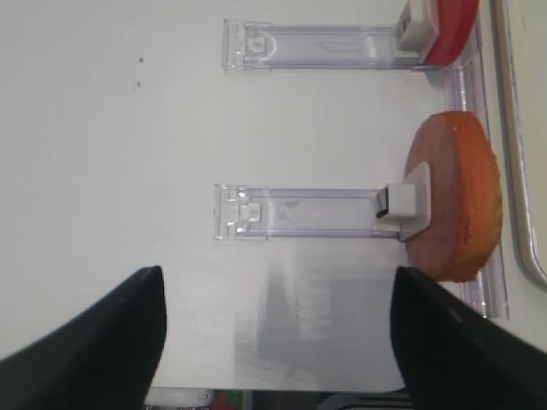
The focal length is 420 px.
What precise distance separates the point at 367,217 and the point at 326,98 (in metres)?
0.091

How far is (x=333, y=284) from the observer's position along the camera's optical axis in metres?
0.270

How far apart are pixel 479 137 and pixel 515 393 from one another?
15.9 centimetres

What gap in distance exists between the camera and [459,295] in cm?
26.9

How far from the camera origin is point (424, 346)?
9.5cm

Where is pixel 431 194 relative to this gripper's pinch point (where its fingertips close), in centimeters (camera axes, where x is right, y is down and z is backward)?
(8.3, -2.3, -10.5)

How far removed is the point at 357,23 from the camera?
31.7 centimetres

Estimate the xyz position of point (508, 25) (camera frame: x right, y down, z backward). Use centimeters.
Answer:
(17.5, -12.0, -31.4)

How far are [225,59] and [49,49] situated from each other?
0.429 feet

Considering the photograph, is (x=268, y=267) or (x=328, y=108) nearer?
(x=268, y=267)

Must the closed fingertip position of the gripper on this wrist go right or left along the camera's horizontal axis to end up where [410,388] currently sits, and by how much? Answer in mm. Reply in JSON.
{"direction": "right", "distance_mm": 33}

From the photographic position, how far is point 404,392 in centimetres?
25.5

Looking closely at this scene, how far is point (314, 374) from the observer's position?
0.257m

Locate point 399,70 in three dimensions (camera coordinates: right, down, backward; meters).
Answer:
(0.092, -0.084, -0.308)

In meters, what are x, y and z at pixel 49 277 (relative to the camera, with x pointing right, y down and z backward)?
(-0.146, 0.059, -0.273)

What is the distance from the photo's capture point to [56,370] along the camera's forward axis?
0.227 feet

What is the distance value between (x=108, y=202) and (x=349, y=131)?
17.3 cm

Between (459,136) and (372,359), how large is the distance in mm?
146

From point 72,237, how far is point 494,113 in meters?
0.303

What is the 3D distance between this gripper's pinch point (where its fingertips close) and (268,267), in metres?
0.154

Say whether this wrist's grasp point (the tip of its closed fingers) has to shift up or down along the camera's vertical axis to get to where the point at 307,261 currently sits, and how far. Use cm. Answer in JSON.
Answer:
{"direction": "down", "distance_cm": 2.2}

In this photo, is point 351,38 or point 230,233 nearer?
point 230,233

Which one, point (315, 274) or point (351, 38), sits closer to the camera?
point (315, 274)

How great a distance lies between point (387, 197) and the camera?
245mm

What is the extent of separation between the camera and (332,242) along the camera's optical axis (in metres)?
0.276
